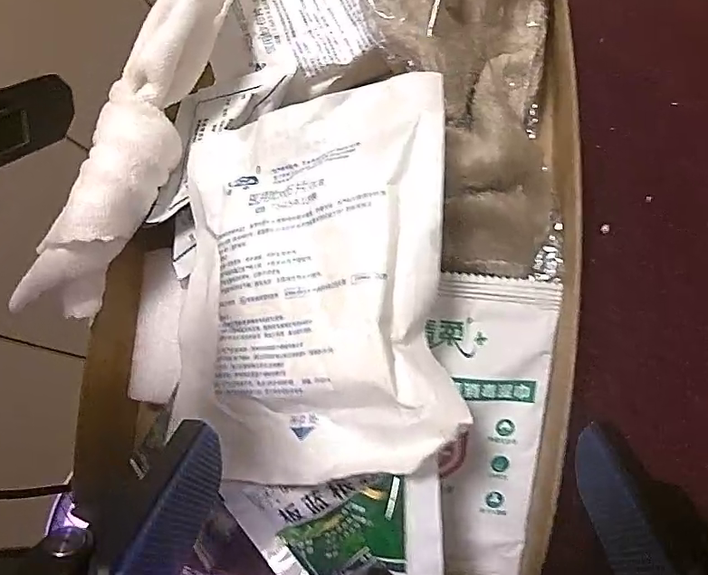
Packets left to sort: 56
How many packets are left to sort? There are 56 packets left to sort.
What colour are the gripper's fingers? The gripper's fingers are dark blue.
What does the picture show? A gripper is positioned over an open box filled with printed packets, with a rolled white cloth hanging over its edge.
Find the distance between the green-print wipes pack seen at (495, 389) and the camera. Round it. around 0.21 m
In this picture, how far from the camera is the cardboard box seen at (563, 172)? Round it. around 0.22 m
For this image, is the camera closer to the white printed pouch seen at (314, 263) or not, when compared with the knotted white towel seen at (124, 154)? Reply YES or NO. YES
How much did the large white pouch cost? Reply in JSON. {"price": null, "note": "The photo can't show what the pouch cost."}
